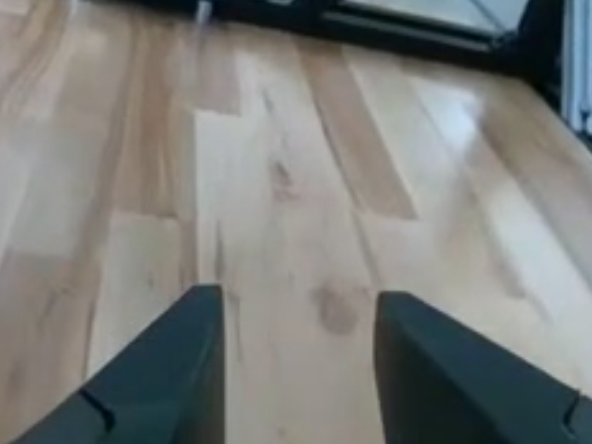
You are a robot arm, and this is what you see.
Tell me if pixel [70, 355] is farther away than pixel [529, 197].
no
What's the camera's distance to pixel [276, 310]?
33.1 cm
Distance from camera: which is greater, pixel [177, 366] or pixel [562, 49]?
pixel [562, 49]
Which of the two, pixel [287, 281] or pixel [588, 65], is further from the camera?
pixel [588, 65]
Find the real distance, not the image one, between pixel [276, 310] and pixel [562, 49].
43.5 cm
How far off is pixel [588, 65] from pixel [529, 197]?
21.8 cm
